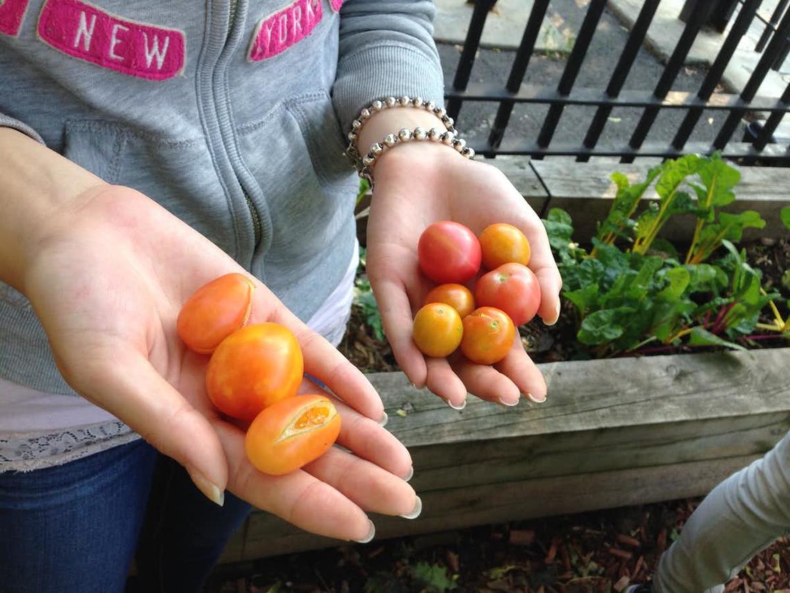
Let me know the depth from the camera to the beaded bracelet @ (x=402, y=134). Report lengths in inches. 24.3
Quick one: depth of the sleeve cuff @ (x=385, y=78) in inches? 24.7
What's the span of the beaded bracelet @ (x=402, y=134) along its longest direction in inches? 2.4
